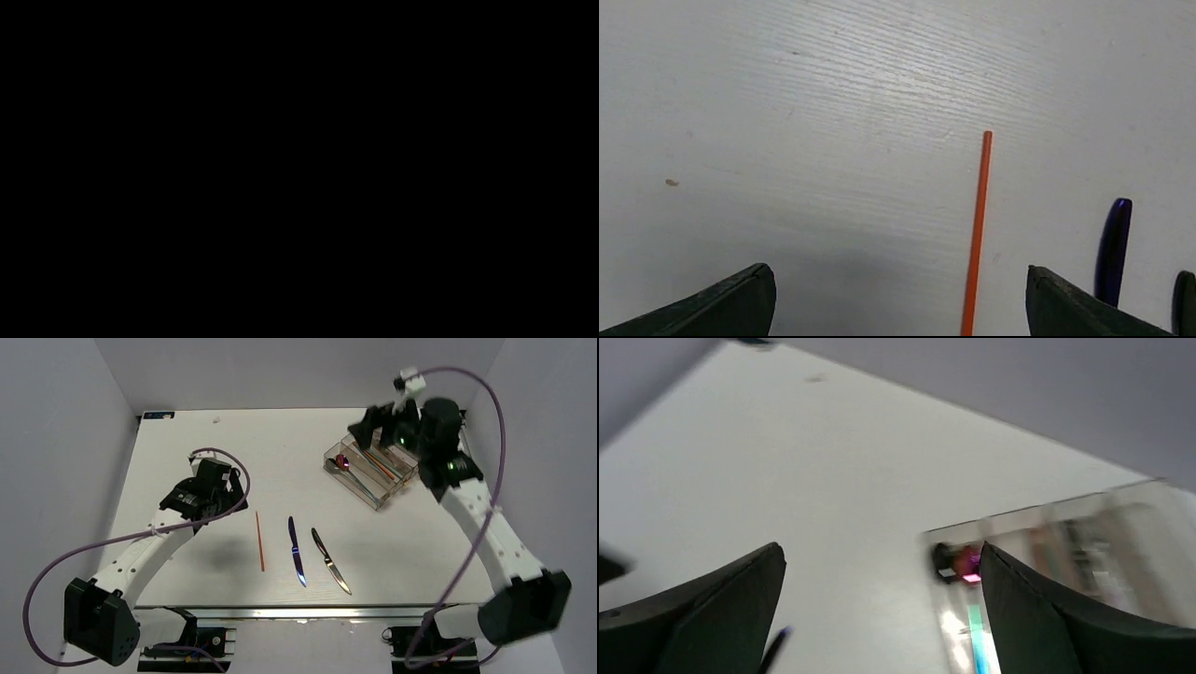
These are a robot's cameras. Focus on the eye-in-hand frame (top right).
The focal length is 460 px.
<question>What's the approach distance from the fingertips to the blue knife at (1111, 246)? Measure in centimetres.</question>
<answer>9.8 centimetres from the fingertips.</answer>
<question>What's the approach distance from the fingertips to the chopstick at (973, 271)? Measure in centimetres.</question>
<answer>7.9 centimetres from the fingertips.</answer>
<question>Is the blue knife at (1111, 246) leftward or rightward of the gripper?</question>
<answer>The answer is right.</answer>
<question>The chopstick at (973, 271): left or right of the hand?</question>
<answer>The chopstick at (973, 271)? right.</answer>
